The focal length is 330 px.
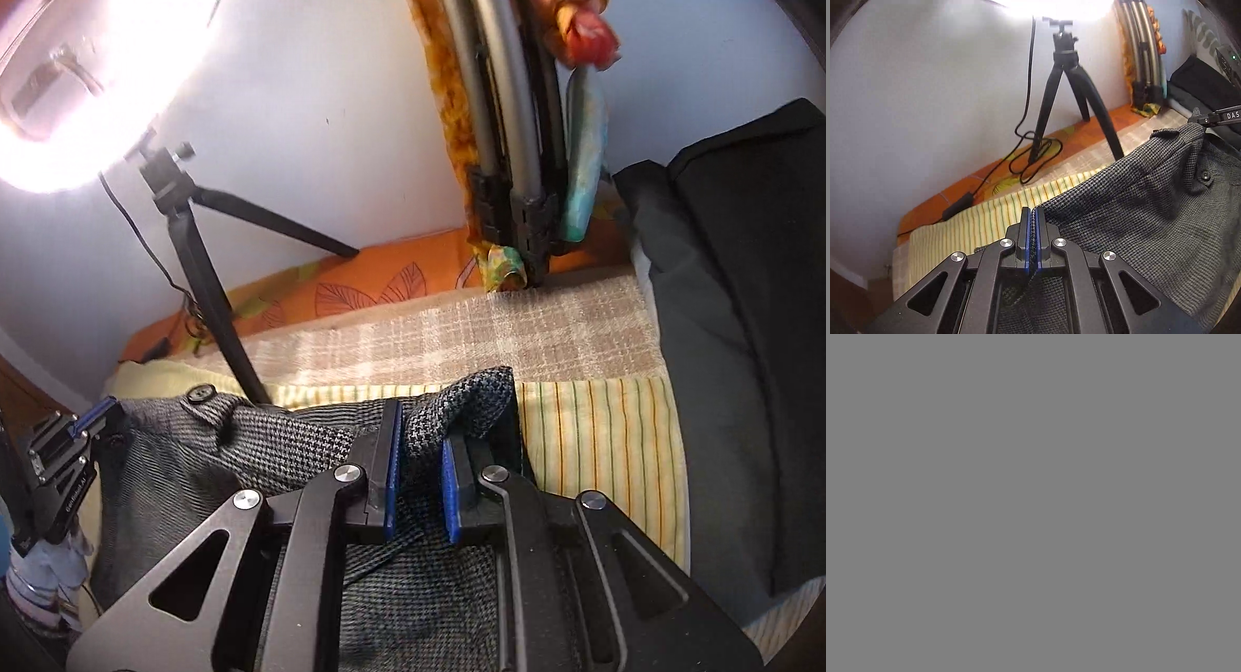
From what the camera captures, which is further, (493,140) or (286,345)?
(286,345)

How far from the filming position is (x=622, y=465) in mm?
123

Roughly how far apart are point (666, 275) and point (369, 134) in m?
0.21

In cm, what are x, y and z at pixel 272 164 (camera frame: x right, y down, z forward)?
(-10.7, -13.0, 20.6)

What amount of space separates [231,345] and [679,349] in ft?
0.85

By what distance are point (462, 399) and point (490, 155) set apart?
0.392ft

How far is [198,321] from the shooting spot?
304 millimetres

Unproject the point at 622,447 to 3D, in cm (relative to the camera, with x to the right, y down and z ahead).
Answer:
(10.2, 5.5, 12.8)

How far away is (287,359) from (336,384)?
53 mm

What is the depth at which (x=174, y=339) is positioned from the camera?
12.08 inches

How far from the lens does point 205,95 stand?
0.474 ft

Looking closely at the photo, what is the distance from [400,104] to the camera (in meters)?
0.17

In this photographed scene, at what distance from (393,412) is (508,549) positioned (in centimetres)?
6.2

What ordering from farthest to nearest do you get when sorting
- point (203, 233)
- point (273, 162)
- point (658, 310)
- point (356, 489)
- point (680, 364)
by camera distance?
1. point (203, 233)
2. point (273, 162)
3. point (658, 310)
4. point (680, 364)
5. point (356, 489)

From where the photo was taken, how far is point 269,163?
20.4 cm

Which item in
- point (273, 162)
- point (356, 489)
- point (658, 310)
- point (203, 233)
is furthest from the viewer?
point (203, 233)

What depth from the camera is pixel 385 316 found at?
0.22 meters

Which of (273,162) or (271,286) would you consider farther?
(271,286)

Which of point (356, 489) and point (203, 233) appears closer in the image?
point (356, 489)

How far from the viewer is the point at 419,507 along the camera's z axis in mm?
117

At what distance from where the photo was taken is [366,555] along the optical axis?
124mm

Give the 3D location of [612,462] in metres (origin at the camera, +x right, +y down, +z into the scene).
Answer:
(0.095, 0.061, 0.126)

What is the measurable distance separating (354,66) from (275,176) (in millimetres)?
108
